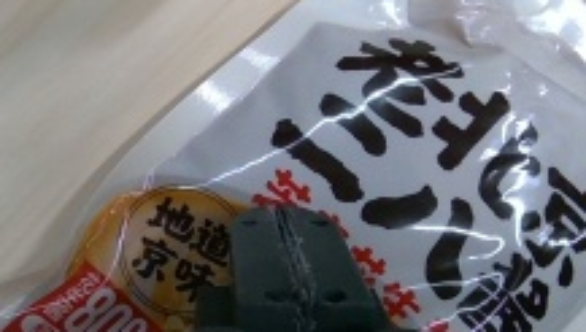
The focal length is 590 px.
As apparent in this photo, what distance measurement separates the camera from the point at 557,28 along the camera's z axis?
0.369ft

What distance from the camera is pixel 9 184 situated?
0.348 ft

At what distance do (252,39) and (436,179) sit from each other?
48 millimetres

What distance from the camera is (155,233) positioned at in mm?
87

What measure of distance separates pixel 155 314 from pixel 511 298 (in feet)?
0.20

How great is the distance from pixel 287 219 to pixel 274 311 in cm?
2.1

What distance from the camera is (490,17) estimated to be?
109mm

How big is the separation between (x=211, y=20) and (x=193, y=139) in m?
0.04

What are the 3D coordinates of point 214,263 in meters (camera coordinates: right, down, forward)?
(-0.012, 0.015, 0.089)

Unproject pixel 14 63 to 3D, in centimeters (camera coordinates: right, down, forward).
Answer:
(-5.5, -2.0, 11.2)

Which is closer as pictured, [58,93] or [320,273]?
[320,273]

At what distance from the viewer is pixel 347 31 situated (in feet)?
0.35

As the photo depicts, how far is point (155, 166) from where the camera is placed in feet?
0.34

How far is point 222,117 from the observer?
0.10 metres

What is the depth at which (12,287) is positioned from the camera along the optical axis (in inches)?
3.97

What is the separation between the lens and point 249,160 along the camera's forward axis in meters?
0.09

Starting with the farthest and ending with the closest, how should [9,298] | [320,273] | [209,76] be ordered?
[209,76]
[9,298]
[320,273]

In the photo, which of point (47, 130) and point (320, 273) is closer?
point (320, 273)

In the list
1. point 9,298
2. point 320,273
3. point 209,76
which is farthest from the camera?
point 209,76

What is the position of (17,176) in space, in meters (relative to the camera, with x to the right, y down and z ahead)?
(-0.053, 0.002, 0.107)

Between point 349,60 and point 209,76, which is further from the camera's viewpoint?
point 209,76

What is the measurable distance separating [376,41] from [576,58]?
3.5 centimetres

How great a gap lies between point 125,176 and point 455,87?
6.5 centimetres
